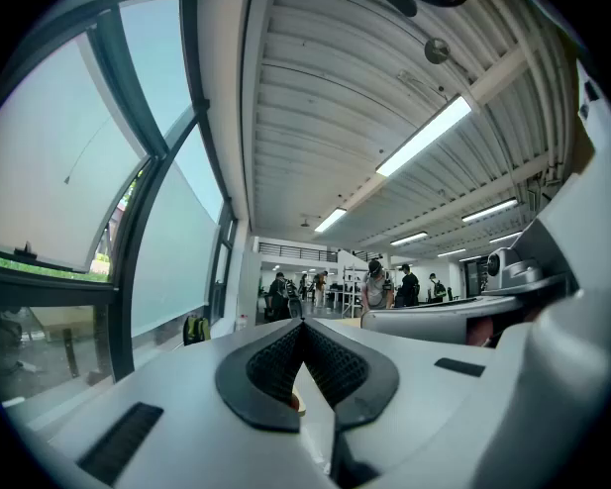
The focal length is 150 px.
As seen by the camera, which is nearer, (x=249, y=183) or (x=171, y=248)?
(x=171, y=248)

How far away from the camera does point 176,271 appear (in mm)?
1143

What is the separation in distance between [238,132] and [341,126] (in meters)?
1.098

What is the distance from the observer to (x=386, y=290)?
78.66 inches

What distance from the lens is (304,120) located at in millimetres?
1357

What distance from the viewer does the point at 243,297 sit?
286.5cm

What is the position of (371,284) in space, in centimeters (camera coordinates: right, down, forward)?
(99.8, 60.0, 211.3)

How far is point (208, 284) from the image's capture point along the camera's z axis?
1.944m

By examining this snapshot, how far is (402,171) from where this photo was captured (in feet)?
6.295

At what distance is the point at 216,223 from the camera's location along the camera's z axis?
2.172m

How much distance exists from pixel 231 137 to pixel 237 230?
2.228m

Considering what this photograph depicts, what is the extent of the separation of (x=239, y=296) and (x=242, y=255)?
2.837 feet

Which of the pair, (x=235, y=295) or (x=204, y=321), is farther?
(x=235, y=295)

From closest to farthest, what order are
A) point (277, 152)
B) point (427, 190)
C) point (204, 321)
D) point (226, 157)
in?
1. point (204, 321)
2. point (226, 157)
3. point (277, 152)
4. point (427, 190)

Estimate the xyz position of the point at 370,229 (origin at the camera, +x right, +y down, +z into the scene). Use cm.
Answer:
(183.3, -43.4, 402.2)

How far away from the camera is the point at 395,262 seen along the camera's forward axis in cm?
470.3

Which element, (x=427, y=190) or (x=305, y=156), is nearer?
(x=305, y=156)

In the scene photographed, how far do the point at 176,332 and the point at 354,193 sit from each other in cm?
325.4

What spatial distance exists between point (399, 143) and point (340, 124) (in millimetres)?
771

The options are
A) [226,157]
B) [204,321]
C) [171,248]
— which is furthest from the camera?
[226,157]

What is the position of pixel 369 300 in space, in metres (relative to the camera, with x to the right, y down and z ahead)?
(0.988, 0.854, 2.121)

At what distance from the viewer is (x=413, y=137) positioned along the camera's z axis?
1.050 m

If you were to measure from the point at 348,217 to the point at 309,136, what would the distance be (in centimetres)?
226.7
